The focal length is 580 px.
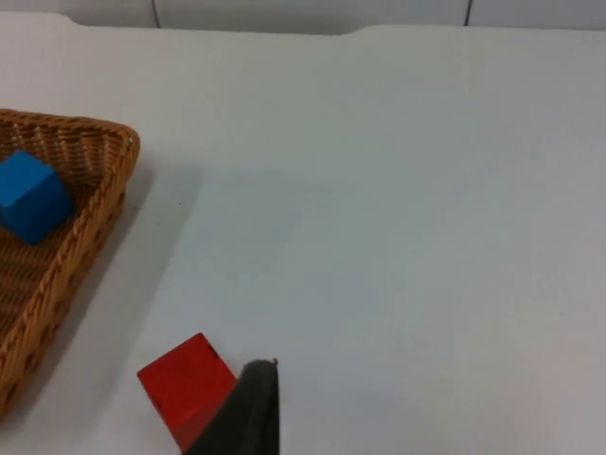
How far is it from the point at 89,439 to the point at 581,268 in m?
0.40

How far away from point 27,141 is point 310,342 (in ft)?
1.08

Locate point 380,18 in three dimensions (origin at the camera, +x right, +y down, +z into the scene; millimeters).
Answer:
(98, -283, 728)

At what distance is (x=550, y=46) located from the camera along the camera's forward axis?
2.232 feet

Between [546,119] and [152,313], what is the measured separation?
433 millimetres

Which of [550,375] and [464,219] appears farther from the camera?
[464,219]

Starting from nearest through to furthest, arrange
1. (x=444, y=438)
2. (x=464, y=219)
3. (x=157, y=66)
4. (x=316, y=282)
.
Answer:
(x=444, y=438), (x=316, y=282), (x=464, y=219), (x=157, y=66)

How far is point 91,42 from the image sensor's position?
2.394ft

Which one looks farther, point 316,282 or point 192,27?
point 192,27

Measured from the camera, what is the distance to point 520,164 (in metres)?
0.56

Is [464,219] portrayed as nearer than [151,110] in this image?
Yes

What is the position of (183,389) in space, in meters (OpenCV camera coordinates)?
(-0.075, 0.092, 0.368)

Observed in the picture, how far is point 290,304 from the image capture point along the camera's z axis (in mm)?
463

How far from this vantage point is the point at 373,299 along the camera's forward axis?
0.46 meters

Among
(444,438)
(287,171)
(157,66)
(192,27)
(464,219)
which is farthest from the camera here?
(192,27)

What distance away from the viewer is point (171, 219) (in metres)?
0.53

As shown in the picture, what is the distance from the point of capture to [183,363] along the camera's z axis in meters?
0.38

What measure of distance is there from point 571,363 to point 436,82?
35.1 cm

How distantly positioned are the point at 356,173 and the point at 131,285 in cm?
23.3

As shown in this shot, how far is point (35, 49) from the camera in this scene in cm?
72.4

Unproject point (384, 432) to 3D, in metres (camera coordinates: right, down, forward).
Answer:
(0.056, 0.128, 0.394)

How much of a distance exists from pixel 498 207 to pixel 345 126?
0.588ft

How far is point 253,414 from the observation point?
0.09 metres
